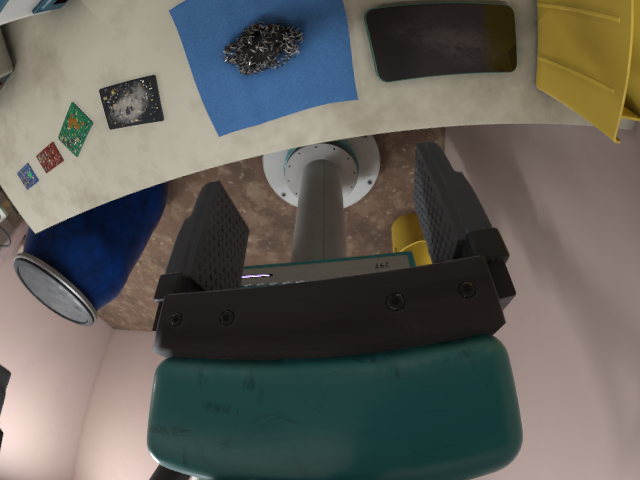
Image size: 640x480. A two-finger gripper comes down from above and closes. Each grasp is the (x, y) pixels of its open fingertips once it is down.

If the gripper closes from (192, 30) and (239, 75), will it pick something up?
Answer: No

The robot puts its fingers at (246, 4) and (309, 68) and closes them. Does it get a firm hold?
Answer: Yes

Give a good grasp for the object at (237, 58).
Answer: [[238, 19], [292, 73]]

